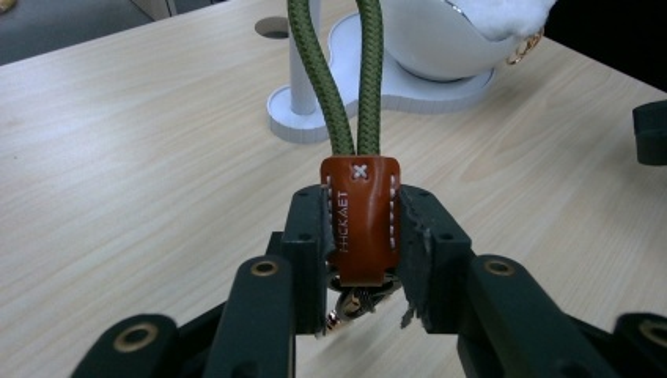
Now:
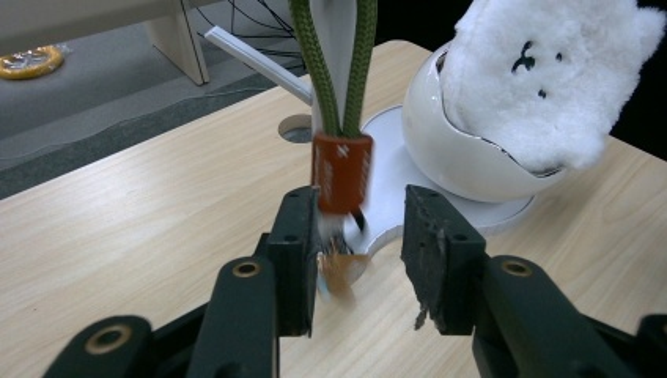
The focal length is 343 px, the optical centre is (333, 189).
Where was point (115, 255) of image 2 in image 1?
[101, 121]
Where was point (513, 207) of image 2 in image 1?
[470, 88]
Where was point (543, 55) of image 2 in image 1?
out of view
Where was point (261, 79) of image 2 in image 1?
hidden
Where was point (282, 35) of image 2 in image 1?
out of view
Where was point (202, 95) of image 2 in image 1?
hidden
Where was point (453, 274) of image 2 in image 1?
on the gripper
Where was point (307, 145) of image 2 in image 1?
[283, 42]
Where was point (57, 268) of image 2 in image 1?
[43, 129]
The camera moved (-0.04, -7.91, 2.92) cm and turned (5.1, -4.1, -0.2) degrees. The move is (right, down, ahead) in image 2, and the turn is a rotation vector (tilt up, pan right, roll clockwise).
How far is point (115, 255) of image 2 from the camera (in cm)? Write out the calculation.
In image 1: (101, 121)
Lens distortion: small
With the camera's turn undone = (101, 121) rotated by (-5.1, 4.1, 0.2) degrees = (138, 154)
Shift in y = 154 - 255 = -101 px
Pixels from centre = 154 - 189 = -35 px
Depth = (focal length * move down - pixels from centre * move ahead) / shift = (343 * (-7.91) - (-35) * 2.92) / (-101) = (-2713.13 - (-102.2)) / (-101) = -2610.93 / (-101) = 25.9 cm
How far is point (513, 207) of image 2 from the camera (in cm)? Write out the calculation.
In image 1: (470, 88)
Lens distortion: small
With the camera's turn undone = (470, 88) rotated by (-5.1, 4.1, 0.2) degrees = (496, 118)
Shift in y = 118 - 207 = -89 px
Pixels from centre = 118 - 189 = -71 px
Depth = (focal length * move down - pixels from centre * move ahead) / shift = (343 * (-7.91) - (-71) * 2.92) / (-89) = (-2713.13 - (-207.32)) / (-89) = -2505.81 / (-89) = 28.2 cm
